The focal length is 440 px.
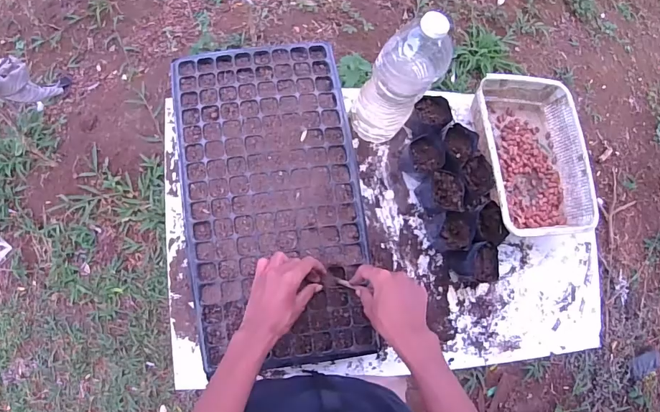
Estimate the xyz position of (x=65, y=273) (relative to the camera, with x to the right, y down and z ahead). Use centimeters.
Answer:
(-90.4, 20.5, 130.6)

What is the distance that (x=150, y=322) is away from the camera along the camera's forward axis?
131.7cm

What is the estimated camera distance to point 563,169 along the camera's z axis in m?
0.79

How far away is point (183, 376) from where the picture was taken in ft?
2.06

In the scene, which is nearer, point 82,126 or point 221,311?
point 221,311

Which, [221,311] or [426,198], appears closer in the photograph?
[221,311]

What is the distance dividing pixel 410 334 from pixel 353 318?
159 mm

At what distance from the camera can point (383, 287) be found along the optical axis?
556mm

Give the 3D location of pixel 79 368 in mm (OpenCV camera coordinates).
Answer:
(-844, 529, 1242)

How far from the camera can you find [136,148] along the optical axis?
1.40 meters

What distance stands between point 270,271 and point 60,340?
3.651ft

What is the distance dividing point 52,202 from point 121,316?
490 mm

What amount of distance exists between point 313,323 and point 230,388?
20.6 centimetres

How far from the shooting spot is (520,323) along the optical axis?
740mm

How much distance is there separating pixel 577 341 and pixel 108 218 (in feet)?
4.61

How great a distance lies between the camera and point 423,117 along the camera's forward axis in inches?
28.88

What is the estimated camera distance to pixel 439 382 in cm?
46.5

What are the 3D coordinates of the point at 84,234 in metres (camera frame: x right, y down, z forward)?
(-0.831, 0.075, 1.336)

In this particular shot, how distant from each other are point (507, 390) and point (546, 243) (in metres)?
0.83

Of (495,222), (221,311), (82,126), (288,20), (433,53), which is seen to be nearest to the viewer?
(433,53)

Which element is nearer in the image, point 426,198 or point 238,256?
point 238,256

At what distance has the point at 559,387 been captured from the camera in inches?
54.32

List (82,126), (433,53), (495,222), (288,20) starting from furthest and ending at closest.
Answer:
(288,20), (82,126), (495,222), (433,53)
